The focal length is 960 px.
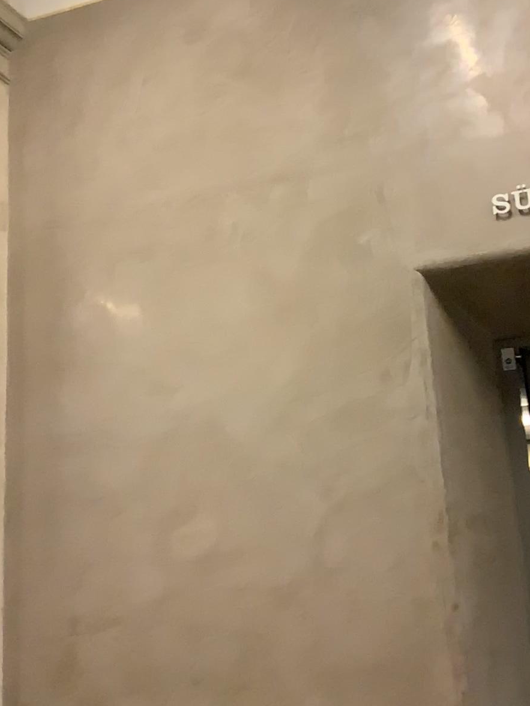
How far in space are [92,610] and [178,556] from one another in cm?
42

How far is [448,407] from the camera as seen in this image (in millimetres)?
3457

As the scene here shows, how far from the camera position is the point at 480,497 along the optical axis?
3558mm

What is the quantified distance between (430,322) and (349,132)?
2.70ft

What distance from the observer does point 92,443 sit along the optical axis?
3.89m

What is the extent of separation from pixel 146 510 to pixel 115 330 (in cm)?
74

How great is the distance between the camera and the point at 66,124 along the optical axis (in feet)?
13.8

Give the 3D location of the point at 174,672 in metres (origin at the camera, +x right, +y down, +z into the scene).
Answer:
(-0.33, 1.17, 3.58)

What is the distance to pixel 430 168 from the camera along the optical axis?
3531 mm

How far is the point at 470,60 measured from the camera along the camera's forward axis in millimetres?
3537

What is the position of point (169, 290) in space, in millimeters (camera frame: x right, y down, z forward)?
(-385, -253, 3877)

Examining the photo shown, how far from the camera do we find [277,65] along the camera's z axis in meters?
3.86

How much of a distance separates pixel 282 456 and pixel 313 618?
581 mm

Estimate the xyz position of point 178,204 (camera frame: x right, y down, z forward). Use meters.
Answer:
(-0.36, -0.61, 3.93)

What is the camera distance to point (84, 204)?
411 cm

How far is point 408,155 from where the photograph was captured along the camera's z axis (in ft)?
11.7
